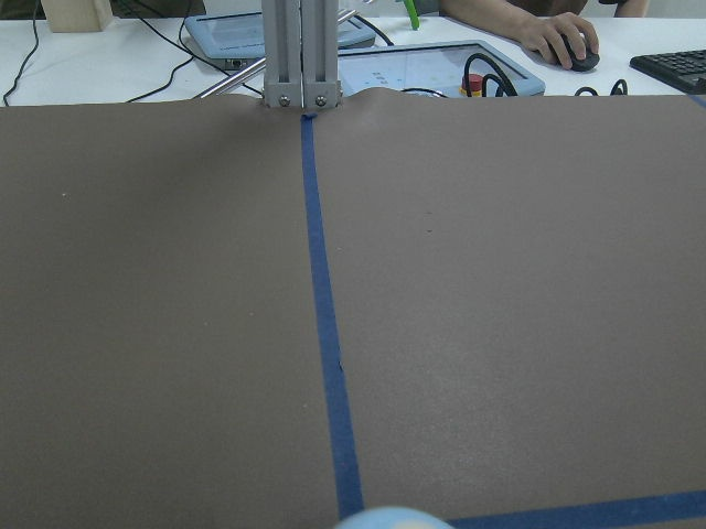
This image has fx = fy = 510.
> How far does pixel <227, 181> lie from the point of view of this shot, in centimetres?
Approximately 36.7 cm.
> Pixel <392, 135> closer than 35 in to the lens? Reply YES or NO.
YES.
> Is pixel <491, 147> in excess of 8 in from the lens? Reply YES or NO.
YES.
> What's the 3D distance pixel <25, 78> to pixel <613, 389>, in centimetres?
Roughly 87.7 cm.
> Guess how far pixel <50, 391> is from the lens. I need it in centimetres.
Maybe 22.8 cm.
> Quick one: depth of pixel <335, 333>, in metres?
0.260 m, roughly.
